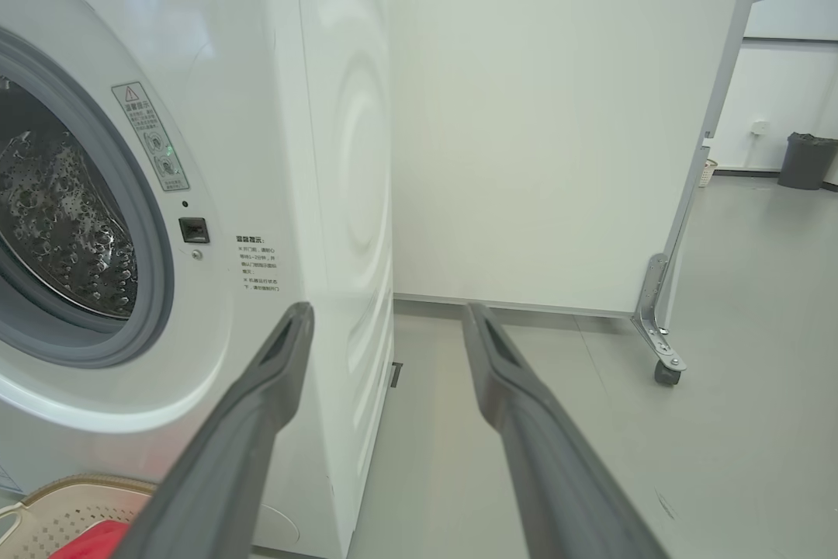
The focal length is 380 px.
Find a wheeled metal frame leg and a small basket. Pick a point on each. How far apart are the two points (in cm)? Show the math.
Wheeled metal frame leg: at (671, 366), depth: about 73.4 cm
Small basket: at (81, 501), depth: about 46.2 cm
Offset in the image plane: about 96.8 cm
Depth offset = 73.4 - 46.2 = 27.2 cm
Distance = sqrt(offset in the image plane^2 + depth offset^2) = sqrt(96.8^2 + 27.2^2) = 100.5 cm
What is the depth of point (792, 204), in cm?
183.5
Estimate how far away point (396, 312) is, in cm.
104.9
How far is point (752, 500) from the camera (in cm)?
52.9
